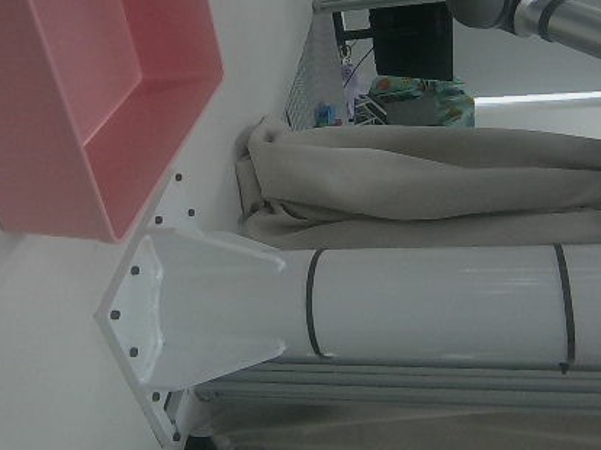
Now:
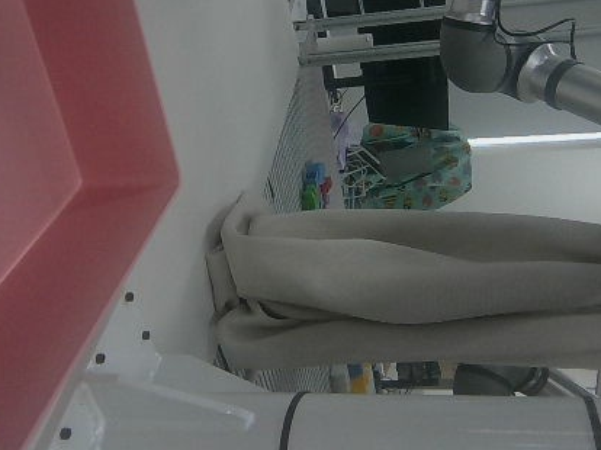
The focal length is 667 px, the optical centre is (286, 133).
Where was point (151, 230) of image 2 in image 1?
[204, 107]
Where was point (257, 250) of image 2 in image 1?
[281, 157]
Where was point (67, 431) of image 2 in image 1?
[136, 269]
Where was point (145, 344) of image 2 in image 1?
[191, 220]
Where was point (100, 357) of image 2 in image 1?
[159, 219]
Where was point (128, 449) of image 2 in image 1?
[183, 290]
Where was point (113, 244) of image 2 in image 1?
[175, 116]
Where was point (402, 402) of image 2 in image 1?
[406, 252]
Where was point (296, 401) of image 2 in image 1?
[319, 252]
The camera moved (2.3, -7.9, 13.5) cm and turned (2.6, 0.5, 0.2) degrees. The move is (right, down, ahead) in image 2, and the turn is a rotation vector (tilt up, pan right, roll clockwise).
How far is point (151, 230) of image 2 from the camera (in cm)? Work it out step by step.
Same point in image 1: (204, 107)
Lens distortion: small
With the camera's turn undone = (204, 107) rotated by (-2.6, -0.5, -0.2) degrees = (198, 138)
Shift in y = 138 - 230 = -92 px
Pixels from centre = 138 - 133 = 5 px
Depth = (focal length * move down - pixels from centre * move ahead) / shift = (667 * (-7.9) - 5 * 13.5) / (-92) = (-5269.3 - 67.5) / (-92) = -5336.8 / (-92) = 58.0 cm
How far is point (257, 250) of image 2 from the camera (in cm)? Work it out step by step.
Same point in image 1: (281, 157)
Lens distortion: small
With the camera's turn undone = (281, 157) rotated by (-2.6, -0.5, -0.2) degrees = (275, 187)
Shift in y = 187 - 250 = -63 px
Pixels from centre = 187 - 133 = 54 px
Depth = (focal length * move down - pixels from centre * move ahead) / shift = (667 * (-7.9) - 54 * 13.5) / (-63) = (-5269.3 - 729) / (-63) = -5998.3 / (-63) = 95.2 cm
